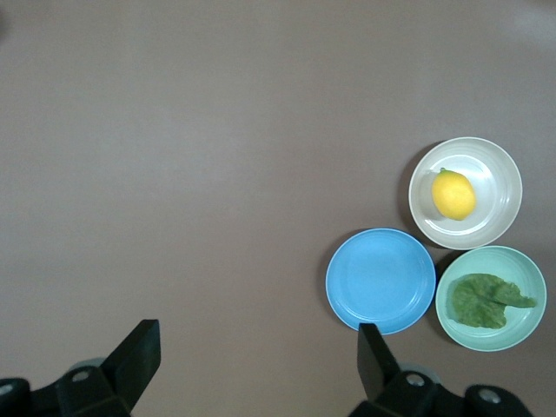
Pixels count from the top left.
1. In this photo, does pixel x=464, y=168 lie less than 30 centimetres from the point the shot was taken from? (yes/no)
no
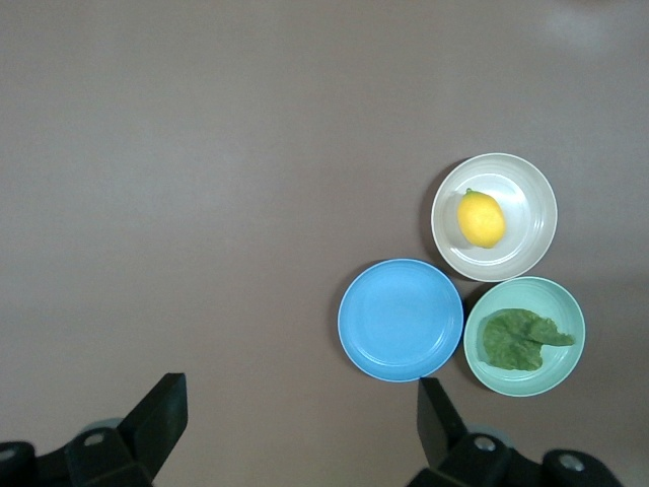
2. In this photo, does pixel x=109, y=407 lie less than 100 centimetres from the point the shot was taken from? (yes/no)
yes
